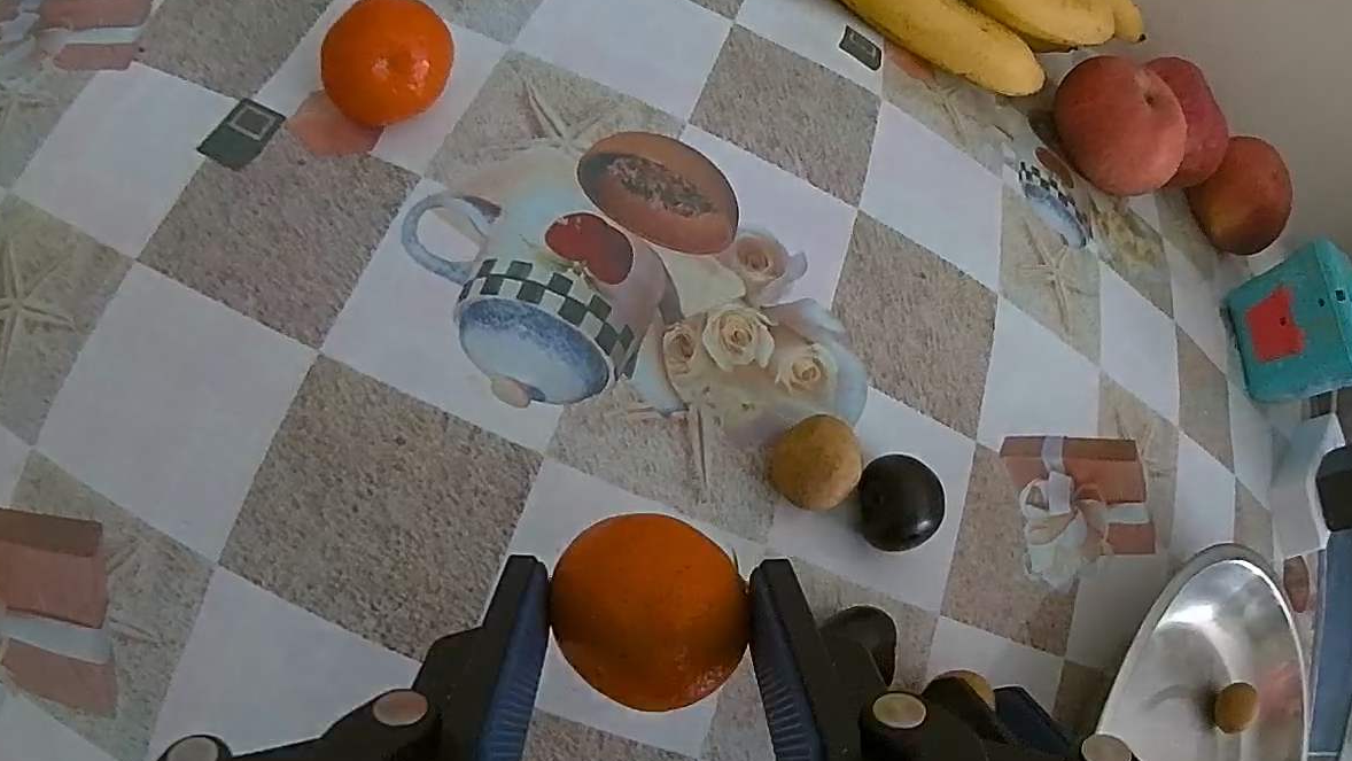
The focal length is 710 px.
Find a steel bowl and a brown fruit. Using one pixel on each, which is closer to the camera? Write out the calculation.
Steel bowl: pixel (1217, 626), depth ≈ 23.8 cm
Brown fruit: pixel (815, 460), depth ≈ 18.6 cm
Compare the depths: 18.6 < 23.8
Closer: brown fruit
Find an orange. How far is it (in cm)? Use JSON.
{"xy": [650, 605], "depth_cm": 11.0}
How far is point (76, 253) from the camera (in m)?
0.159
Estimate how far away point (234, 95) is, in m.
0.187
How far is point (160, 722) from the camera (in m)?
0.132
